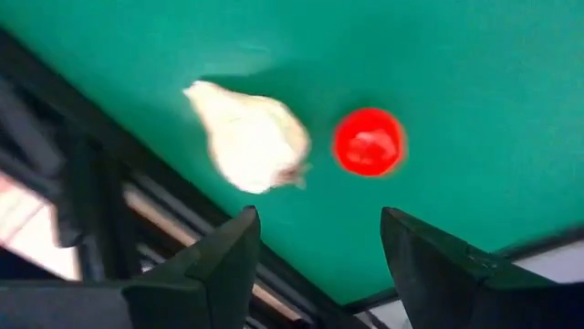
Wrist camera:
Is the small red ball higher or lower than the gripper's aim point in the wrist camera, and by what distance? Answer in a sentence. You need 2.1 centimetres up.
Which direction and how far sideways to align the fingertips with the small red ball? Tell me briefly. About 2.2 centimetres right.
Robot self-check: advance 7 centimetres in gripper direction; still short of the small red ball? True or false? False.
